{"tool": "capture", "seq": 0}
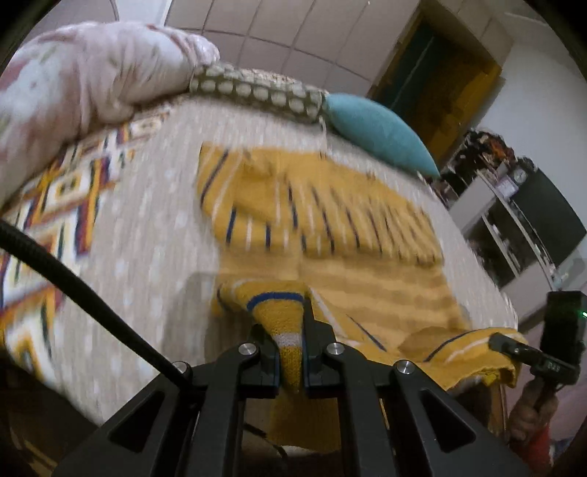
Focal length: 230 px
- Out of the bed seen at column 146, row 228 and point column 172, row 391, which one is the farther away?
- the bed seen at column 146, row 228
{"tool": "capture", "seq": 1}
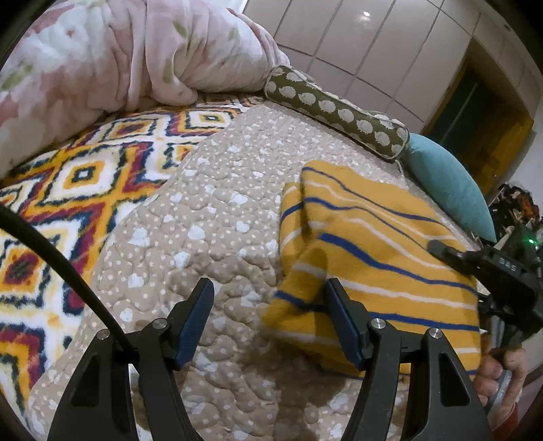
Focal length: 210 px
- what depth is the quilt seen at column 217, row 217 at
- 17.5 cm
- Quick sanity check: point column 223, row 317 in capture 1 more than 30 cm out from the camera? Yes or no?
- no
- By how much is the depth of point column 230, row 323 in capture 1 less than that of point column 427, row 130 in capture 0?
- 220.9 cm
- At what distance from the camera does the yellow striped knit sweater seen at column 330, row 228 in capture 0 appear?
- 30.4 cm
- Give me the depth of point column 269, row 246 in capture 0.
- 25.3 cm
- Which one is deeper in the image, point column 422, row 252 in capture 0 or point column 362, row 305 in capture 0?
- point column 422, row 252 in capture 0
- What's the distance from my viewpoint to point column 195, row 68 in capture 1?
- 27.5 cm
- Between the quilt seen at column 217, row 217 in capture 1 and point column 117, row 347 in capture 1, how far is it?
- 13.2 cm
